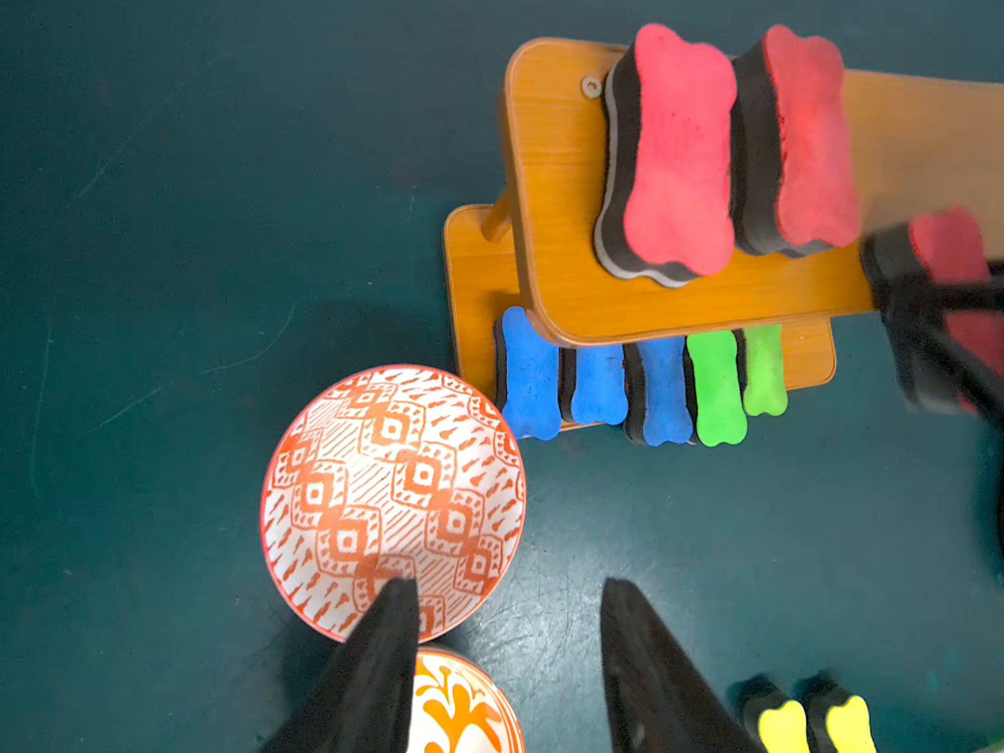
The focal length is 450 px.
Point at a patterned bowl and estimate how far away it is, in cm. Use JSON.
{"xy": [395, 484], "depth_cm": 24.4}
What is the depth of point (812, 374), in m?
0.345
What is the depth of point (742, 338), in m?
0.292
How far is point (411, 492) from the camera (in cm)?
24.5
